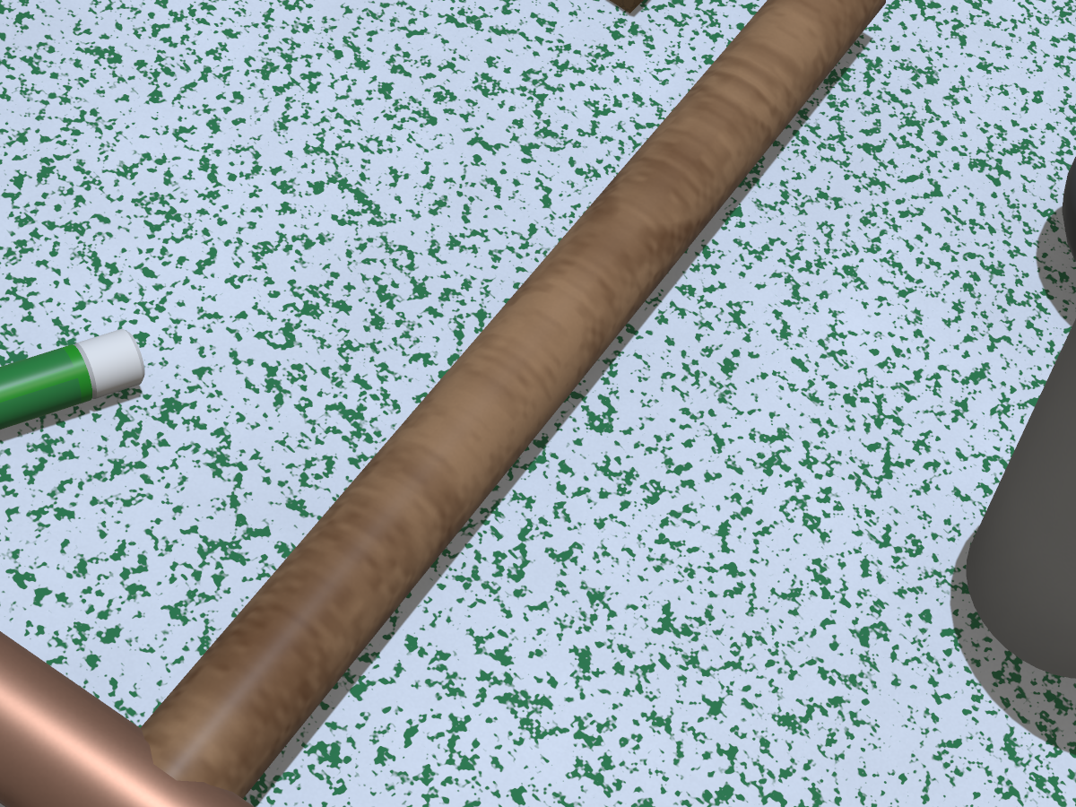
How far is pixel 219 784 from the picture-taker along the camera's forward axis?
17.62 inches

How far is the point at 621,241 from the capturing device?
0.537 meters

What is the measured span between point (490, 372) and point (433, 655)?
0.208ft

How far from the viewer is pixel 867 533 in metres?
0.535

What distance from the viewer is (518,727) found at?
19.32 inches

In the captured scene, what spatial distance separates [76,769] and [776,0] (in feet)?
0.906

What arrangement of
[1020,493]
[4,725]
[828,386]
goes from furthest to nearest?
[828,386] → [1020,493] → [4,725]

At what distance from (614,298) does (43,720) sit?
166mm

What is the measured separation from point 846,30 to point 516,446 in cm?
16.1

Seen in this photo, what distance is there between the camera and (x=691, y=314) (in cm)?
56.2

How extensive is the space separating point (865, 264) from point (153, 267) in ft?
0.578

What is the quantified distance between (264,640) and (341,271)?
0.117m

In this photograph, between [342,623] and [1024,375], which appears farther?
[1024,375]

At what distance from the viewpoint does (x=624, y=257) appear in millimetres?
536

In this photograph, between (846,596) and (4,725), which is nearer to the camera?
(4,725)

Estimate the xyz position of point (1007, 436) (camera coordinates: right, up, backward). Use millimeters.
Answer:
(113, -8, -559)

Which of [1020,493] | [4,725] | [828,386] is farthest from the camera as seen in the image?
[828,386]

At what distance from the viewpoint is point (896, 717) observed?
0.509m

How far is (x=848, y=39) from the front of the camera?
0.600 metres

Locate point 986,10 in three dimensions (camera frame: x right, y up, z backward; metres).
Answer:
(0.124, 0.109, -0.641)

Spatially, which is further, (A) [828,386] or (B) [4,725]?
(A) [828,386]

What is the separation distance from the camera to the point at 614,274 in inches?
20.97

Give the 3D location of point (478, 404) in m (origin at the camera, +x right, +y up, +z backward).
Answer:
(-0.013, 0.000, -0.504)
